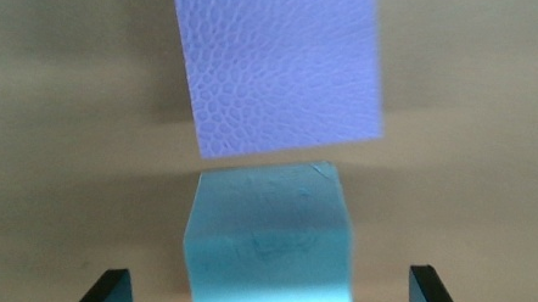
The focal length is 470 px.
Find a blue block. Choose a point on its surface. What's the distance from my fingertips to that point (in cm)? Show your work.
Where the fingertips would meet: pixel (271, 277), depth ≈ 16.4 cm
Blue block: pixel (270, 275), depth ≈ 15.3 cm
Ahead = object depth - fingertip depth = 15.3 - 16.4 = -1.1 cm
Right of the fingertips ≈ 0.0 cm
Down from the fingertips ≈ -0.4 cm
Distance = √(ahead² + right² + down²) = √((-1.1)² + 0.0² + (-0.4)²) = 1.2 cm
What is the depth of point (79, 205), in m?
0.218
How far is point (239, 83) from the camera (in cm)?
14.1
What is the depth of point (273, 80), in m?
0.142
